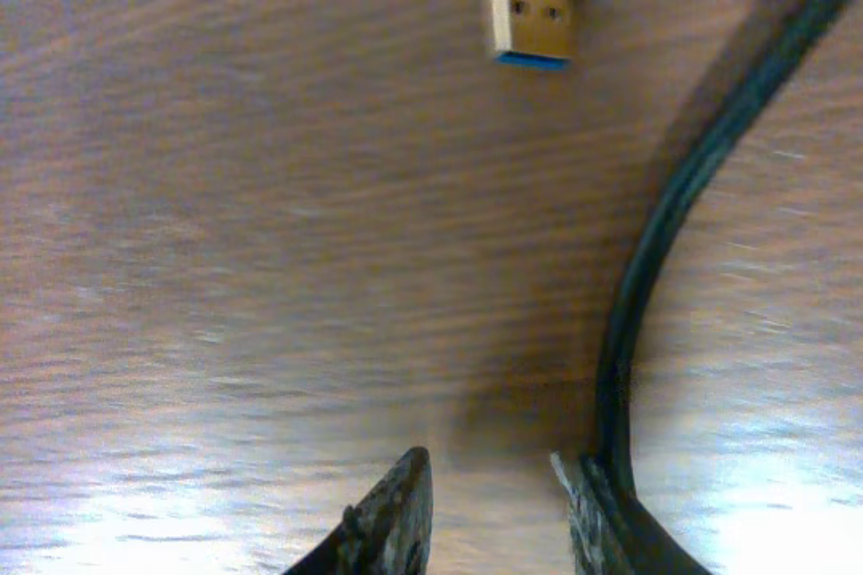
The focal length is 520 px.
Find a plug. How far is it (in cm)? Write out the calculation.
Pixel: (531, 23)
Endpoints: (491, 35), (571, 35)
Size in the image = 571 - 491 = 80 px
Real size ≈ 1.3 cm
Distance from the camera = focal length × real size / size in the image = 520 × 1.3 / 80 = 8.4 cm
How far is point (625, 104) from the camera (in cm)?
8.5
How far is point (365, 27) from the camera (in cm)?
9.0
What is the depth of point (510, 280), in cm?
9.4
